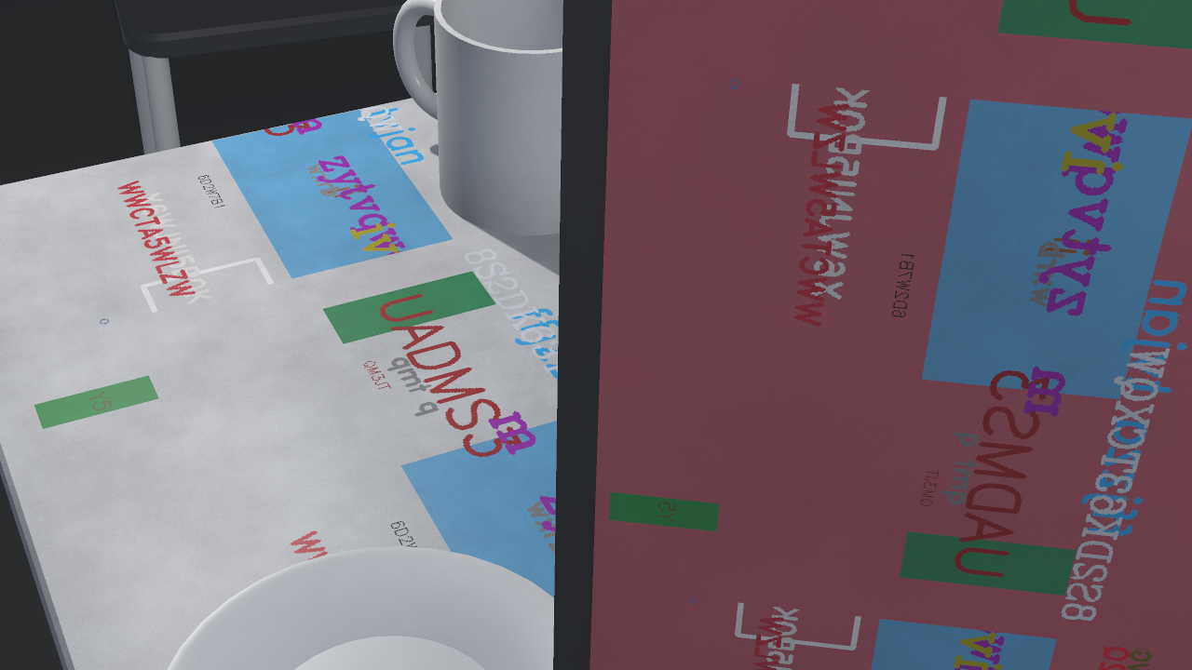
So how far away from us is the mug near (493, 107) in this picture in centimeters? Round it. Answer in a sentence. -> The estimated depth of the mug near (493, 107) from the camera is 78 cm.
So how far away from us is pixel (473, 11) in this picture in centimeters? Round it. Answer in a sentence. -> The estimated depth of pixel (473, 11) from the camera is 83 cm.
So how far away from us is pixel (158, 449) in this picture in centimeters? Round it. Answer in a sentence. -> The estimated depth of pixel (158, 449) from the camera is 70 cm.
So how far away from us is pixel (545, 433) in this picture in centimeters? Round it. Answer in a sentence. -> The estimated depth of pixel (545, 433) from the camera is 71 cm.
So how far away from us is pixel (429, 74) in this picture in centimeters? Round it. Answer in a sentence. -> The estimated depth of pixel (429, 74) from the camera is 253 cm.
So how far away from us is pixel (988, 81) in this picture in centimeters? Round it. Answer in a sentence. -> The estimated depth of pixel (988, 81) from the camera is 32 cm.
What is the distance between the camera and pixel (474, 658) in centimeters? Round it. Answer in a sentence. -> In camera coordinates, pixel (474, 658) has a depth of 61 cm.
